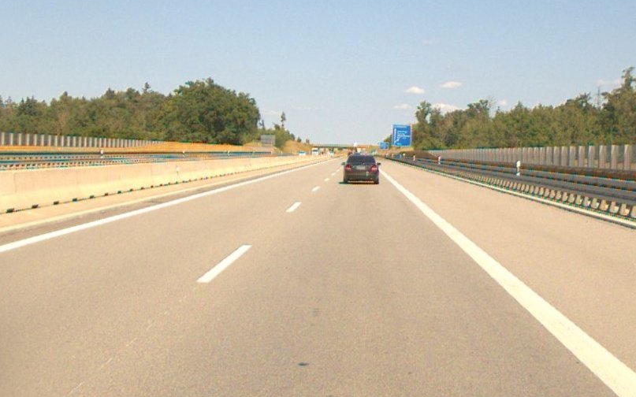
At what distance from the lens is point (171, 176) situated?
164ft

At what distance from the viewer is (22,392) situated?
8.34 m

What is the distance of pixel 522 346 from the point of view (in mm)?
10332

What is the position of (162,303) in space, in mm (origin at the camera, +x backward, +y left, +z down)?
(-13277, 1589, 1028)

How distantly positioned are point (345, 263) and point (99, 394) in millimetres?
9469

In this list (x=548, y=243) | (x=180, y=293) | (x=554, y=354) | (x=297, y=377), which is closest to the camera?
(x=297, y=377)

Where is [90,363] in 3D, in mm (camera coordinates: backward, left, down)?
(-9485, 1660, 1150)

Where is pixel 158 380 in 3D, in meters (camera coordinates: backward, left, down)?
(-8.78, 1.08, 1.18)

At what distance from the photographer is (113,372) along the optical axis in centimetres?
907

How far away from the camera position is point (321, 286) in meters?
14.9

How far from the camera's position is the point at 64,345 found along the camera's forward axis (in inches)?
408

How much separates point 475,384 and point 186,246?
12.5 m

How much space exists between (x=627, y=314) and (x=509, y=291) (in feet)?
7.26

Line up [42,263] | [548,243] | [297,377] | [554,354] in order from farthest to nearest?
[548,243]
[42,263]
[554,354]
[297,377]

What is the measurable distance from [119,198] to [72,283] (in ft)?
70.6

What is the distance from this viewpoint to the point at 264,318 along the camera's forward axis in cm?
1199

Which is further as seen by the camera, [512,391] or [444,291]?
[444,291]

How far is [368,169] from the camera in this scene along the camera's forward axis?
196 ft

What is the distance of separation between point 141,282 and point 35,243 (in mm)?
6788

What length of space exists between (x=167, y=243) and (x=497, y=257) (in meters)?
5.99

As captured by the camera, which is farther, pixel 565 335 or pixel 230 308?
pixel 230 308

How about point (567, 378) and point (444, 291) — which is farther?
point (444, 291)

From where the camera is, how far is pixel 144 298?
539 inches
